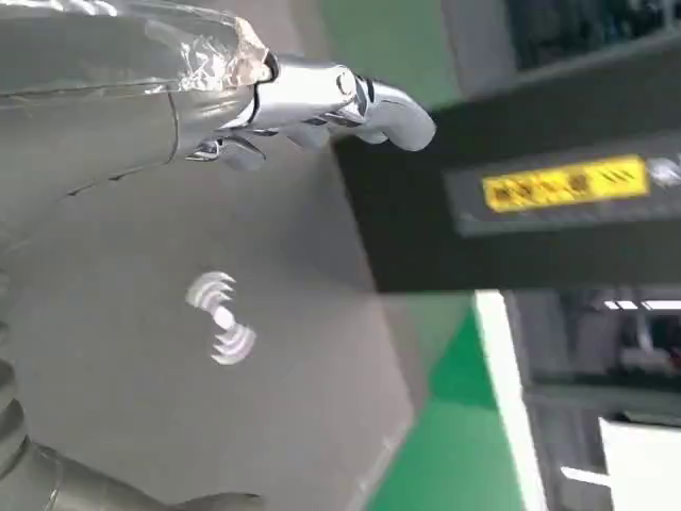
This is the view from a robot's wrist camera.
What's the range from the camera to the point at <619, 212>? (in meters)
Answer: 0.293 m
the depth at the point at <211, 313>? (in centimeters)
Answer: 26.7 cm
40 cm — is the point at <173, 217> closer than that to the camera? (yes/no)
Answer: yes
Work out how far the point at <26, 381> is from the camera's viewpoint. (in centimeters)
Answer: 17.4 cm
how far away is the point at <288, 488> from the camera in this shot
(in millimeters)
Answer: 310 mm
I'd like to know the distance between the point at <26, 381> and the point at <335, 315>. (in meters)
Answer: 0.237 m
